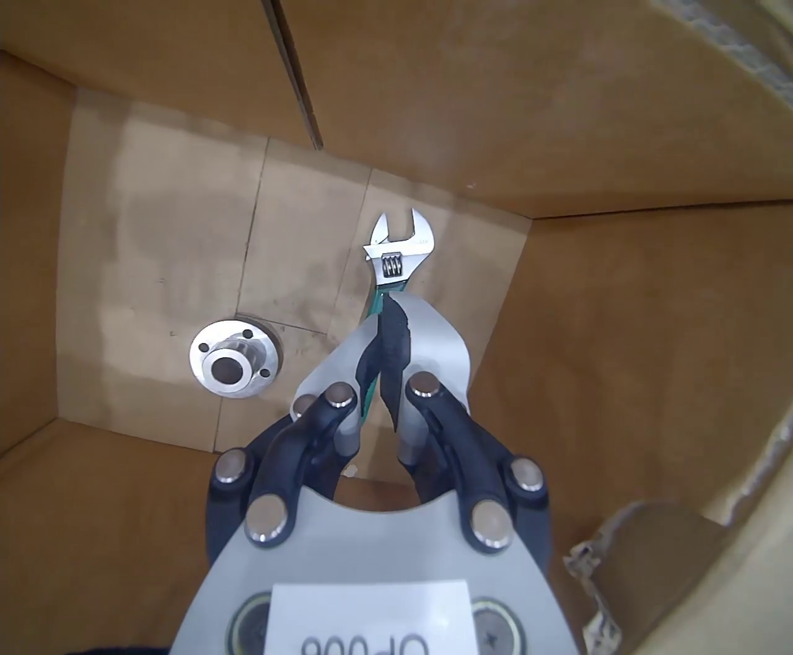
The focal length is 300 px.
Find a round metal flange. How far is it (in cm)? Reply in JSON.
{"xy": [235, 358], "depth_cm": 18.0}
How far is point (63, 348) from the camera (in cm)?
18.9
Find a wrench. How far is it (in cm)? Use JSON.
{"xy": [394, 260], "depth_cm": 18.5}
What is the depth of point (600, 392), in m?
0.113
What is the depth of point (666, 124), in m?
0.074
